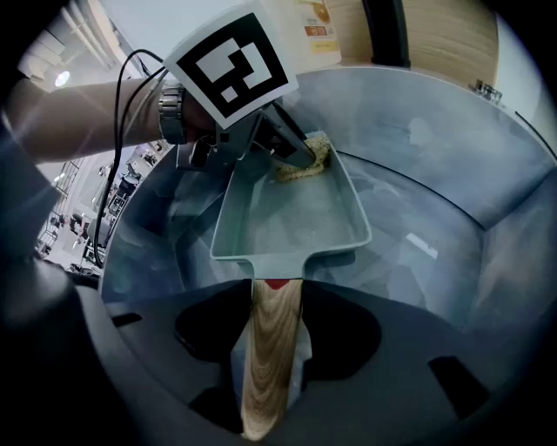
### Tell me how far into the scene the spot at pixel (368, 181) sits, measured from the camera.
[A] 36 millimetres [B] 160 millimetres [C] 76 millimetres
B

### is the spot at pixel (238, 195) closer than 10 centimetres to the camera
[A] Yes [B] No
B

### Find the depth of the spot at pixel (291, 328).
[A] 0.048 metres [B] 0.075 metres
B

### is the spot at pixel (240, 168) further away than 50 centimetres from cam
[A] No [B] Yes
A

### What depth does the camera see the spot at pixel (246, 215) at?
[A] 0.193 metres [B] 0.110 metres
A

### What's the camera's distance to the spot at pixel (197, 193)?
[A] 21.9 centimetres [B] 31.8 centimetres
A

